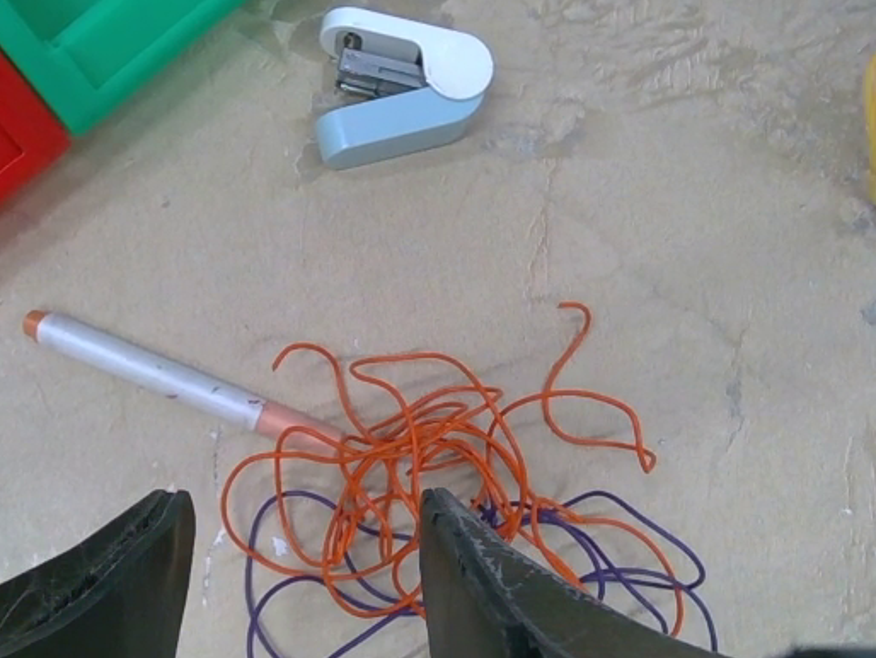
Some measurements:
Q: If someone blew on the marker seen at (x=62, y=333) from the side facing away from the middle of the photo, which way would it drift in the image, left or right?
A: right
Q: Sweeping sideways from the photo's centre, which direction gets you to the edge without ever passing the green bin seen at (x=92, y=24), left or right?
A: right
